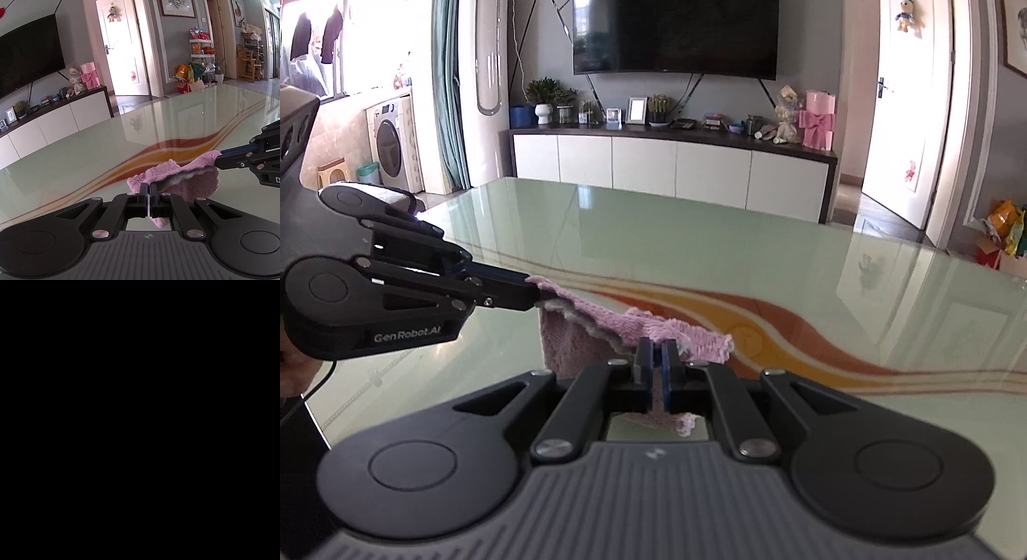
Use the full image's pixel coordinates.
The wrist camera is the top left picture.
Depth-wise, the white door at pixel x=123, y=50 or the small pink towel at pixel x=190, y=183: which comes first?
The small pink towel.
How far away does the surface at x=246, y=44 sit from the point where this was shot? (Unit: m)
2.465 m.
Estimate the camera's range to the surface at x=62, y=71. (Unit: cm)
154.0 cm.
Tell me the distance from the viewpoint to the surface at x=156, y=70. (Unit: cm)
209.3 cm.
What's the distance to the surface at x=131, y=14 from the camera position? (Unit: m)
1.816 m.
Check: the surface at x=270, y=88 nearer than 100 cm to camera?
No.
